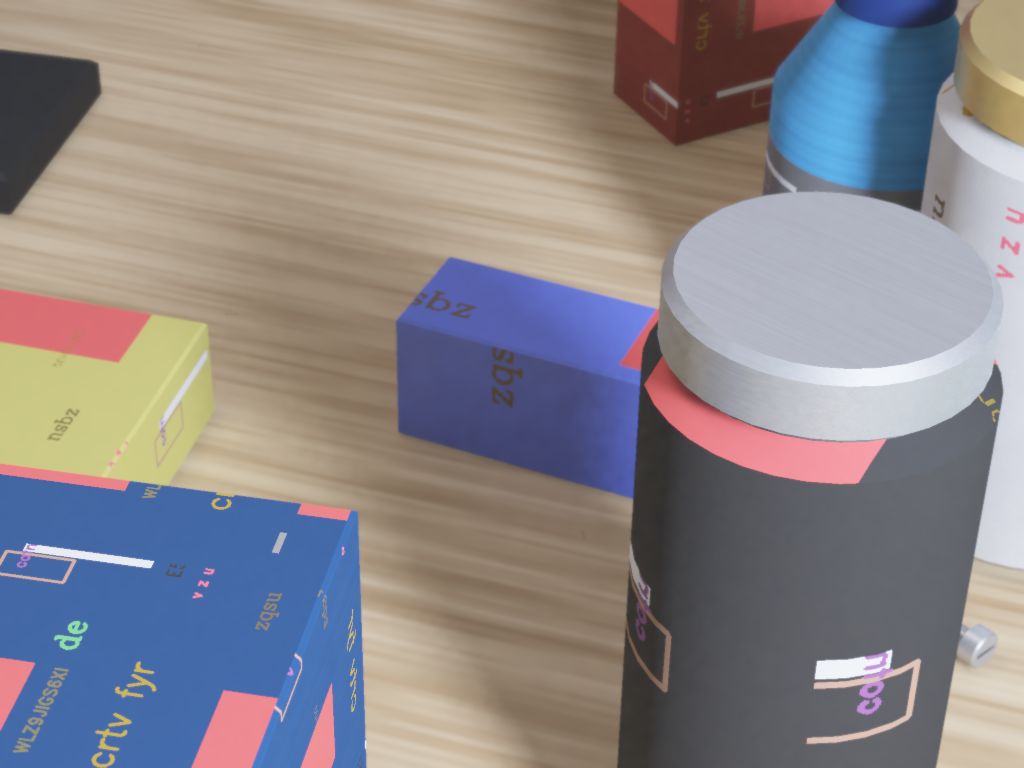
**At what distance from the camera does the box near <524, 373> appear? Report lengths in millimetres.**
558

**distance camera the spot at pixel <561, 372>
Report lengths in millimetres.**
553

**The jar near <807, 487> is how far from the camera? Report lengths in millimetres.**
371

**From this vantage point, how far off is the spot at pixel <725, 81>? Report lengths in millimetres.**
702

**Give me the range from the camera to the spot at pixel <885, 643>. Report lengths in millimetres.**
394

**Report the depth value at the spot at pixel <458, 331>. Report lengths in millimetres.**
561

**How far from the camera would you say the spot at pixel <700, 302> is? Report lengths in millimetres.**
376

